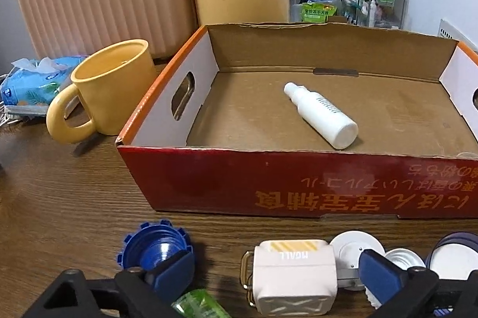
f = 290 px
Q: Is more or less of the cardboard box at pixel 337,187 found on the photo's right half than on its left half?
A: More.
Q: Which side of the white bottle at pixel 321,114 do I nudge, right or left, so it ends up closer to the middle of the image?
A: Right.
